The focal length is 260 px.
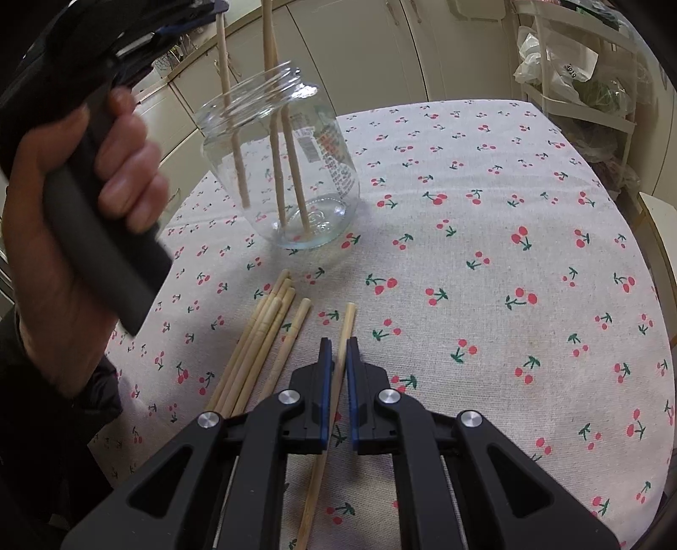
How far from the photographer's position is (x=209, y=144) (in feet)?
0.39

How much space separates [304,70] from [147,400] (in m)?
1.08

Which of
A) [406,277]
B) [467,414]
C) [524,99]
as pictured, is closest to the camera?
[467,414]

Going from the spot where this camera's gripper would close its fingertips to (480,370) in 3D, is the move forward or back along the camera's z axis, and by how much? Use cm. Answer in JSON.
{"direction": "back", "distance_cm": 2.7}

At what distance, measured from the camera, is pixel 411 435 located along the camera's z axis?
0.06 meters

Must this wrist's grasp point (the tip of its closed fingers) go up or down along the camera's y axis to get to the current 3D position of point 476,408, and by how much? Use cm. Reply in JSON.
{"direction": "down", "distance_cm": 1.8}

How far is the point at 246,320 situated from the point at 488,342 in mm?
147

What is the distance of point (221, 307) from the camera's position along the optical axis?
7.20 inches

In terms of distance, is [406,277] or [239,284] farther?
[239,284]

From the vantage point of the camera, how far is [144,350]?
0.19 meters

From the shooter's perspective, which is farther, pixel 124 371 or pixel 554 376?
pixel 124 371

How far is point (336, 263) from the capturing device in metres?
0.17

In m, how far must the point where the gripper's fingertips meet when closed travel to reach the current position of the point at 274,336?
0.05

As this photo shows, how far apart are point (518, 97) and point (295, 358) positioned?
984mm

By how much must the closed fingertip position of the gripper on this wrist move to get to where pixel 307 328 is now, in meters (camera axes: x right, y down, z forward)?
(-0.020, -0.011, 0.020)

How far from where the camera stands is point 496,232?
0.14 metres

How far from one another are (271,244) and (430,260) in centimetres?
12.4

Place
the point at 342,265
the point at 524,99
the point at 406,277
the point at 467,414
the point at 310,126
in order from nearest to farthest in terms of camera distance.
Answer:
the point at 467,414 → the point at 310,126 → the point at 406,277 → the point at 342,265 → the point at 524,99

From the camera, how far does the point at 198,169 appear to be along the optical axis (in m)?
1.14

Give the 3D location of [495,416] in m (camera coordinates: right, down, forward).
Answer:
(0.067, 0.057, 0.087)

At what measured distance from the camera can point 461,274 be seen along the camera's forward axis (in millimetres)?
134

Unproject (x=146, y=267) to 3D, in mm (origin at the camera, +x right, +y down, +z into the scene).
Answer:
(-84, -7, 90)

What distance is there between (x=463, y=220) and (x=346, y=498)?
0.17 m

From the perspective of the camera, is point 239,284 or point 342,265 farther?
point 239,284

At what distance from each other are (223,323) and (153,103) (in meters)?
1.36

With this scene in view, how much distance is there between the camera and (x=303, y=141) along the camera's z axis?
0.12m

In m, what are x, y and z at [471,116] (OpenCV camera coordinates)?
(0.147, -0.187, 0.220)
